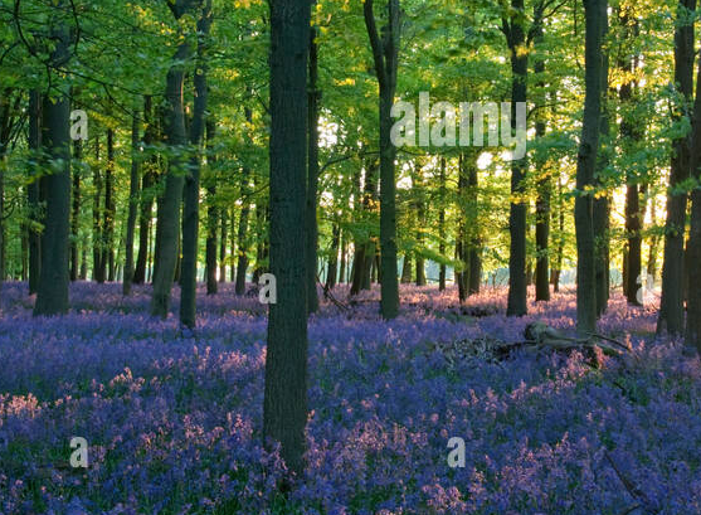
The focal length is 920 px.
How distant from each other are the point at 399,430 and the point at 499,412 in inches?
66.5

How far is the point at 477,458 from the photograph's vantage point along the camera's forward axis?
7.63 metres

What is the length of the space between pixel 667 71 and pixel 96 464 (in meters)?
23.7

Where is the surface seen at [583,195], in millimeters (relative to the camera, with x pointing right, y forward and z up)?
(3839, 14757, 1013)

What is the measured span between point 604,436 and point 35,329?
10.9 metres

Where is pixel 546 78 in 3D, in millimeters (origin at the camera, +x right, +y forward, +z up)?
(5455, 24762, 4958)

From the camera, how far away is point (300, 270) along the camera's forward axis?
671 cm

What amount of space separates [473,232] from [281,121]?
24.6 meters

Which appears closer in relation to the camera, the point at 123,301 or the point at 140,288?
the point at 123,301

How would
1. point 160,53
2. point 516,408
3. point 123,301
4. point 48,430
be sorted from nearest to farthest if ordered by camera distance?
point 48,430 → point 516,408 → point 160,53 → point 123,301

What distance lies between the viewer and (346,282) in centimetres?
6715

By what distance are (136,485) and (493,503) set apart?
8.38ft

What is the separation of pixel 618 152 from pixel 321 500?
36.4ft

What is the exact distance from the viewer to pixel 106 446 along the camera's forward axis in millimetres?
7800

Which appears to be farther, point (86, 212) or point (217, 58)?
point (86, 212)

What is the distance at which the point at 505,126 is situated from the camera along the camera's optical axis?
2594 cm

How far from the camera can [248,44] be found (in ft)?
62.4

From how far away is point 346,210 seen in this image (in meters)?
31.9

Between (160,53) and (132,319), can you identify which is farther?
(132,319)

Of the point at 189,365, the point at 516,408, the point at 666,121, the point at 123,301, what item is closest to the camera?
the point at 516,408

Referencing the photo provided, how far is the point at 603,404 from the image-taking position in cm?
999

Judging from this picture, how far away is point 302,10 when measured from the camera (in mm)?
6653

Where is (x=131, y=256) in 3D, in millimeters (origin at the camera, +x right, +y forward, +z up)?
(-7552, 33442, 118)
